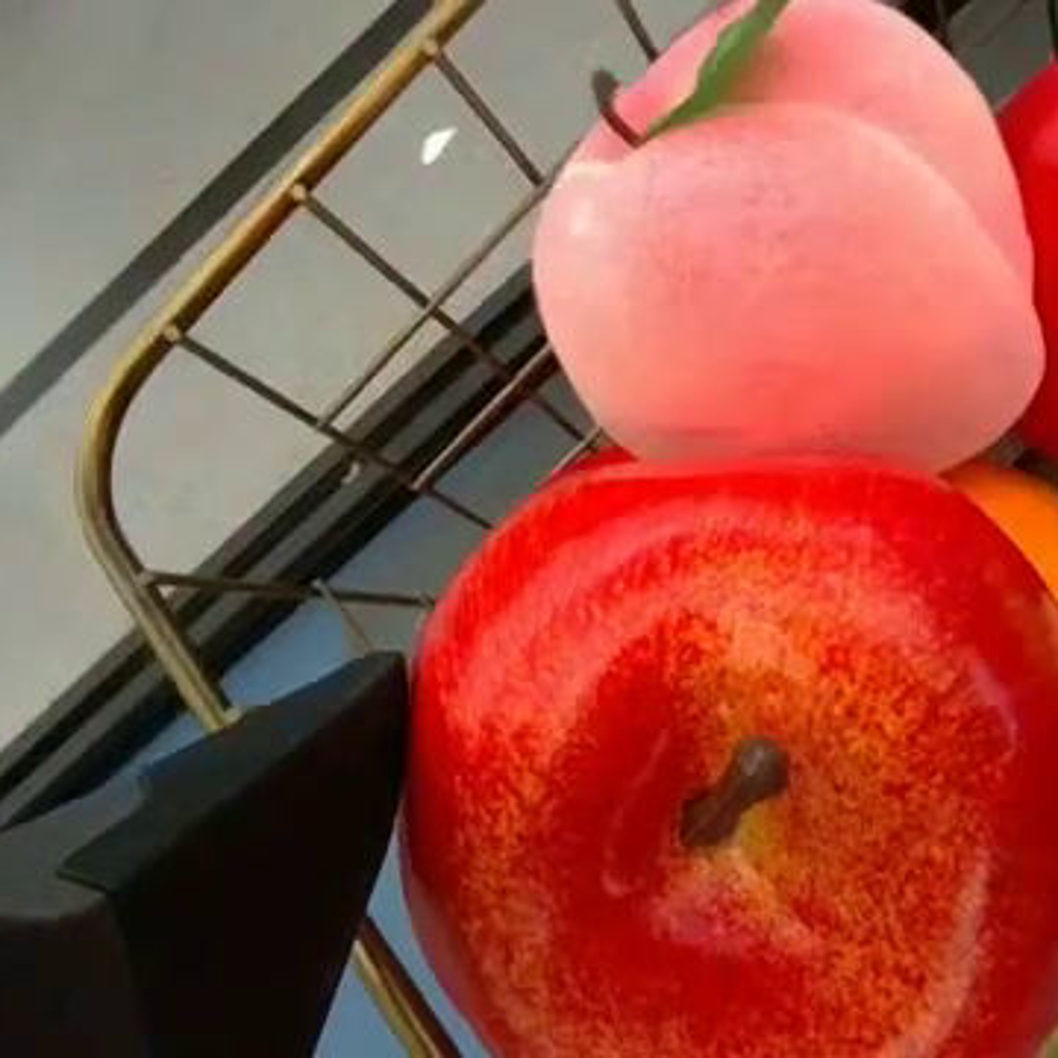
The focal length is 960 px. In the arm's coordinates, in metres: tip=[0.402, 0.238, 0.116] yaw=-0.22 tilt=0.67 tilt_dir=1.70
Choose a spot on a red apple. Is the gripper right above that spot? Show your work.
Red apple: at (750, 777)
Where the gripper would land: (742, 704)
Gap right in the image ≈ 0.005 m
Gap up in the image ≈ -0.009 m
Image right, in the arm's axes = (cos(yaw), sin(yaw)) = (cos(-0.22), sin(-0.22)) = (0.976, -0.218)
Image up, in the arm's axes = (-sin(yaw), cos(yaw)) = (0.218, 0.976)
Move = gap right * image right + gap up * image up = 0.005 * (0.976, -0.218) + (-0.009) * (0.218, 0.976) = (0.003, -0.010) m
Target = tip + move = (0.402, 0.238) + (0.003, -0.010) = (0.405, 0.228) m
Distance to move = sqrt(0.003^2 + (-0.010)^2) = 0.010 m
Lined up (within 0.02 m)? 0.010 < 0.02, so yes
